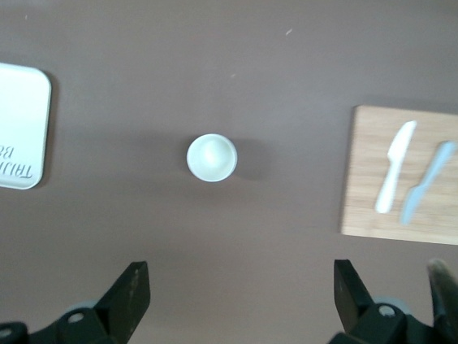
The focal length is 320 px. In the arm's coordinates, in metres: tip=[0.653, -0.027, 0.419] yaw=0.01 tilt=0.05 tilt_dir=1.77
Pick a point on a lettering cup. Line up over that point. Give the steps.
Lettering cup: at (212, 157)
Going straight down, the gripper lands at: (256, 168)
Error right in the image ≈ -0.080 m
Error up in the image ≈ 0.022 m
Image right, in the arm's axes = (cos(yaw), sin(yaw)) = (cos(0.01), sin(0.01)) = (1.000, 0.010)
Image up, in the arm's axes = (-sin(yaw), cos(yaw)) = (-0.010, 1.000)
Move = error right · image right + error up · image up = -0.080 · (1.000, 0.010) + 0.022 · (-0.010, 1.000) = (-0.080, 0.021) m
Goal = tip + move = (0.653, -0.027) + (-0.080, 0.021) = (0.573, -0.006) m
Distance to move = √((-0.080)² + 0.021²) = 0.083 m
Lined up before moving (within 0.02 m)? 0.083 ≥ 0.02, so no
